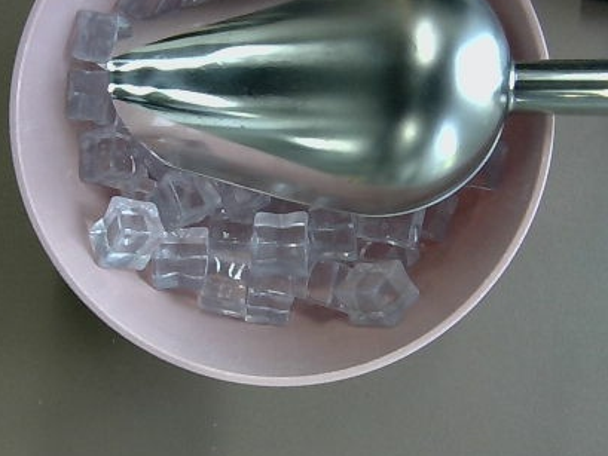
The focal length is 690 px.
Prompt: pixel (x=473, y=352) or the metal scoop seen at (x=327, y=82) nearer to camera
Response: The metal scoop seen at (x=327, y=82)

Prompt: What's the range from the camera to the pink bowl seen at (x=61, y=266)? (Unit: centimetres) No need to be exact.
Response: Approximately 25 centimetres

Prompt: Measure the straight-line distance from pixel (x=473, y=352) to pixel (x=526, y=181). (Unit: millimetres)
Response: Approximately 120 millimetres

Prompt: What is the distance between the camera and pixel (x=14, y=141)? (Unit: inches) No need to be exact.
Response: Approximately 10 inches

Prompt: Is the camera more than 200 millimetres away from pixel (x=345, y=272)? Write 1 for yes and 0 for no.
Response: 1

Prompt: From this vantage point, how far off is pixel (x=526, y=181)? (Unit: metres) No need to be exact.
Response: Approximately 0.26 metres

